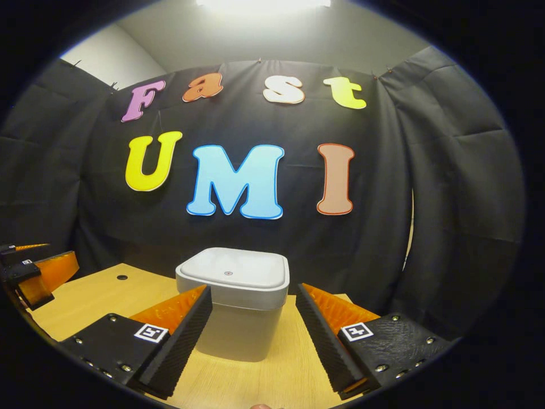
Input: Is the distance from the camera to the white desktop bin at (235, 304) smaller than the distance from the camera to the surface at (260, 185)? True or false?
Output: True.
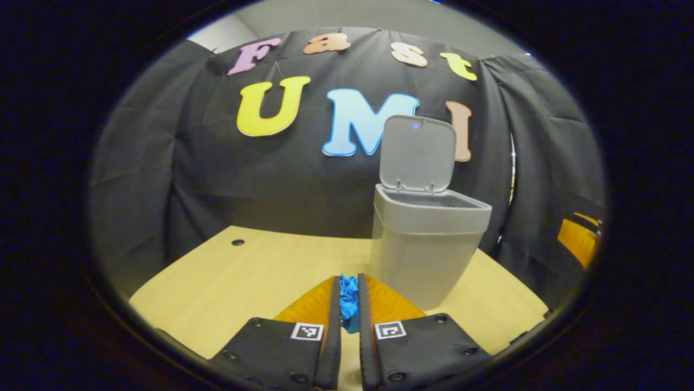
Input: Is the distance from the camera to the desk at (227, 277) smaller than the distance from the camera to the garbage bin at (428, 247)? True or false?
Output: False.
